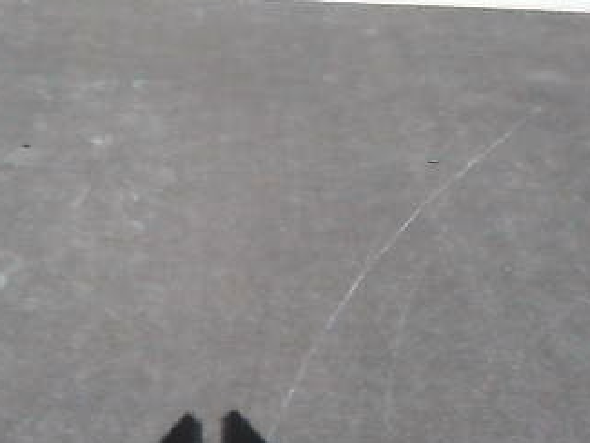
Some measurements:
- What is the depth value of point (102, 407)? I need it in m.
= 0.28
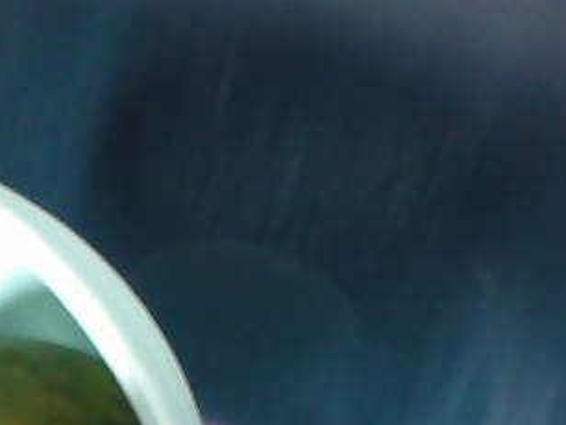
- What is the depth value of point (328, 154)? I need it in m.
= 0.23
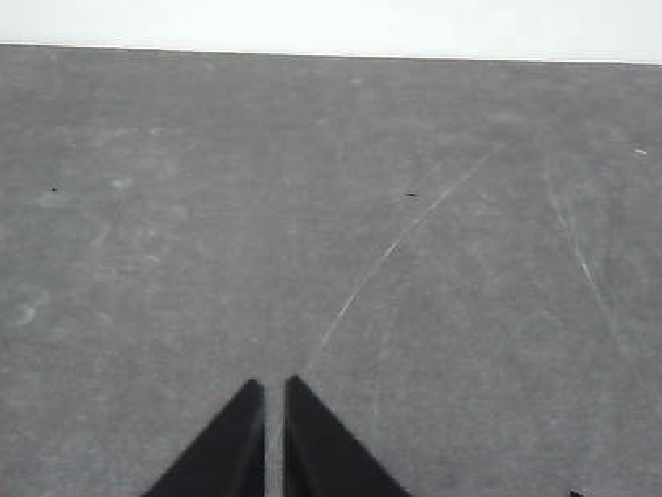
- What is the depth value of point (123, 101)? I need it in m.
= 0.57
